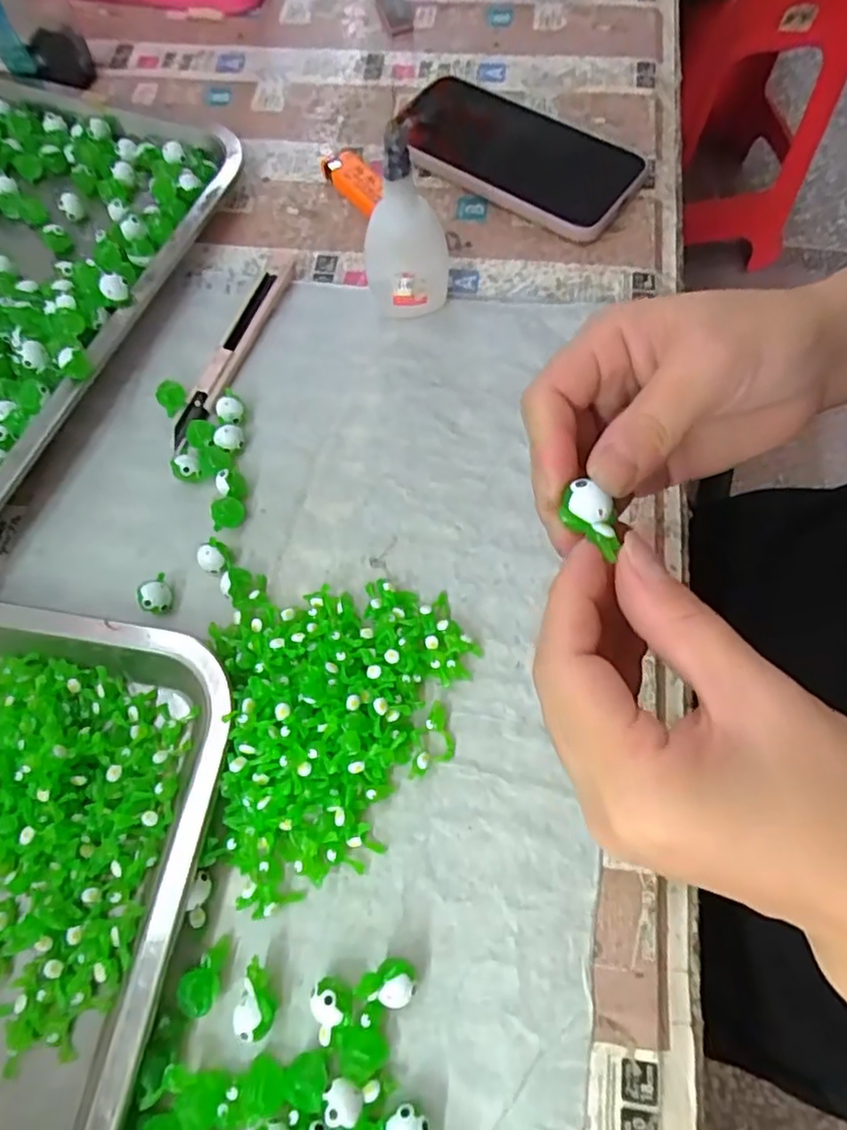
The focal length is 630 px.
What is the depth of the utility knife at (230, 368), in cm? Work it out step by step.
Edge pixels: (289, 264), (175, 454)
Actual size parallel to the image plane ≈ 12.7 cm
Apparent size = √((289 - 175)² + (454 - 264)²) = 222 px
Distance from the camera = focal length × actual size / apparent size = 630 × 12.7 / 222 = 36.0 cm
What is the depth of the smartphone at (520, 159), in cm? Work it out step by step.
Edge pixels: (400, 110), (622, 206)
Actual size parallel to the image plane ≈ 15.5 cm
Apparent size = √((622 - 400)² + (206 - 110)²) = 242 px
Distance from the camera = focal length × actual size / apparent size = 630 × 15.5 / 242 = 40.4 cm
